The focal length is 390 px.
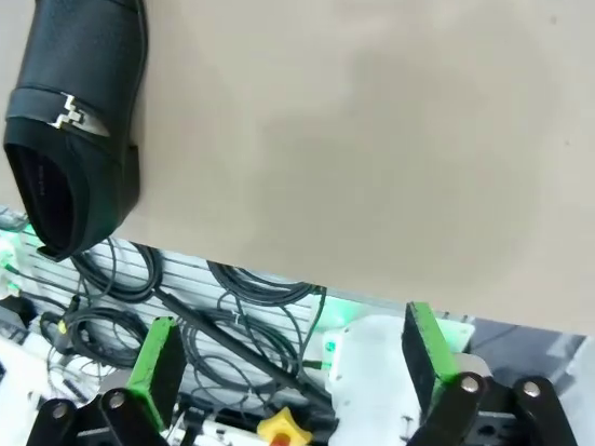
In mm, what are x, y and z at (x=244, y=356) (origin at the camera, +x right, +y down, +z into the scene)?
(-88, 223, 625)

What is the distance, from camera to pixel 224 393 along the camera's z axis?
0.750m

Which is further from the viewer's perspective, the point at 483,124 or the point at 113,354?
the point at 113,354

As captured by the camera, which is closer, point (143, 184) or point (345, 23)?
point (345, 23)

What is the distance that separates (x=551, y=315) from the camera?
0.319 meters

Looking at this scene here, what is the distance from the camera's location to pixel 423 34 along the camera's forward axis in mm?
223

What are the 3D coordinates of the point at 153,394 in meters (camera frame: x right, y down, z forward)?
(-0.040, 0.048, 0.098)

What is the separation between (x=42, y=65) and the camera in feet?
0.699

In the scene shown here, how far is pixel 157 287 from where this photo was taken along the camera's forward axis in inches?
23.83

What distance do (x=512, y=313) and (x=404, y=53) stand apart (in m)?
0.255

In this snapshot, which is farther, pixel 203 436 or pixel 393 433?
pixel 203 436

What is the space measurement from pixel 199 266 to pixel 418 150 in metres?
0.408

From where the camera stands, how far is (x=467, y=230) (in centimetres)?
29.2

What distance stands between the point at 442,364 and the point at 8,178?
479 mm

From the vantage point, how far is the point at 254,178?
30.9 cm

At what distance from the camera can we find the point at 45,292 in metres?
0.722

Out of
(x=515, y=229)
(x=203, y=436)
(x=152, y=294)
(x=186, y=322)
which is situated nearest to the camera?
(x=515, y=229)

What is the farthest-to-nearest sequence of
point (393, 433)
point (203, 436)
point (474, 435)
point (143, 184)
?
1. point (203, 436)
2. point (393, 433)
3. point (143, 184)
4. point (474, 435)

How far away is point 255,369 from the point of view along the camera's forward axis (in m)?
0.686

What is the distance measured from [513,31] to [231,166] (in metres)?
0.231

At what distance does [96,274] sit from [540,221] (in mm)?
662

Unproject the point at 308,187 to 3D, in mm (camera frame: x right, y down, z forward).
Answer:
(8, -28, 302)

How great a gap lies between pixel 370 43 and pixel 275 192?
0.137m
